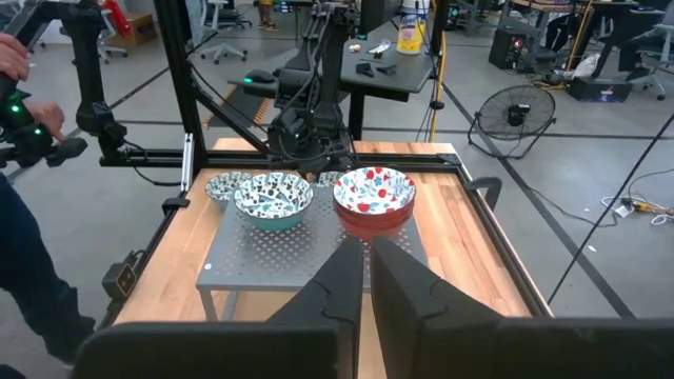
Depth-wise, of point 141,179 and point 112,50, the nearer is point 141,179.
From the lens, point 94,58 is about 78 centimeters away.
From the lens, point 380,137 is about 290 centimeters away.
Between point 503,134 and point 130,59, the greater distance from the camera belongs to point 130,59.
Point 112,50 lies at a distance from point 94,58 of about 461 centimeters.
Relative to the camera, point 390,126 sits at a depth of 308 centimeters.
